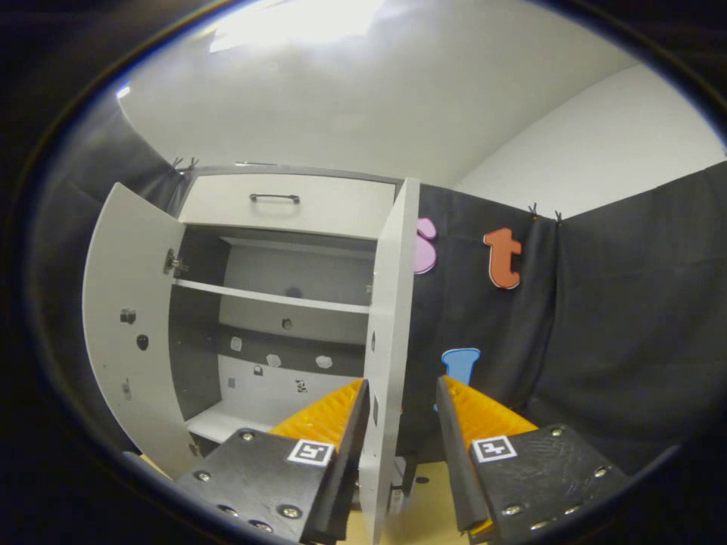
Q: How far away from the viewer does point x=555, y=365 sit?
A: around 2.1 ft
Q: Is distance camera to point x=284, y=151 smaller than 4 ft? (yes/no)
A: no
Q: How far is point x=314, y=141 located from point x=555, y=365?
A: around 9.0 ft
Q: Depth to point x=441, y=180, please.
A: around 8.5 ft
Q: What's the depth of point x=538, y=377 in this frame?
A: around 2.3 ft
Q: how far away is point x=288, y=128 from the camera in this shot
A: around 6.2 ft
Q: Estimate the distance between the camera and point x=314, y=141.
A: around 7.0 ft
Q: distance camera point x=360, y=150
A: around 7.4 ft
